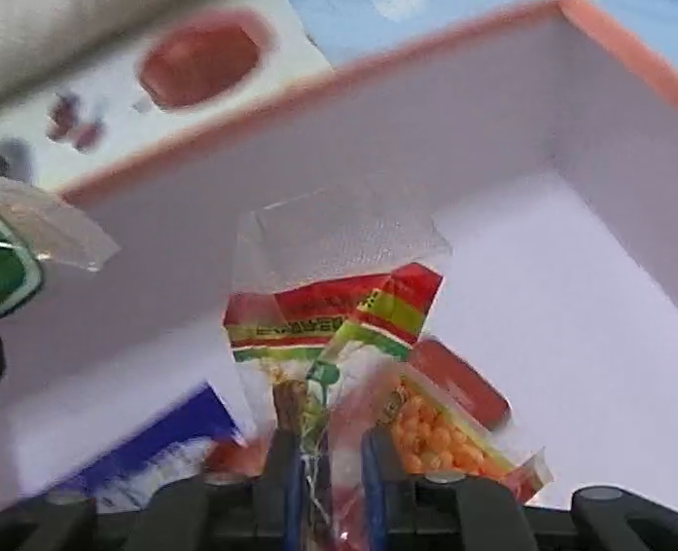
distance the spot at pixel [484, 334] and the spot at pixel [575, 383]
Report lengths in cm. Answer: 5.0
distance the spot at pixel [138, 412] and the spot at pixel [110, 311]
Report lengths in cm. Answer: 5.3
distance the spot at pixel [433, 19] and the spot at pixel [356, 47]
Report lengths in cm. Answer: 5.8
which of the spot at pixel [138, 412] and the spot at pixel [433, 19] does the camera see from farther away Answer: spot at pixel [433, 19]
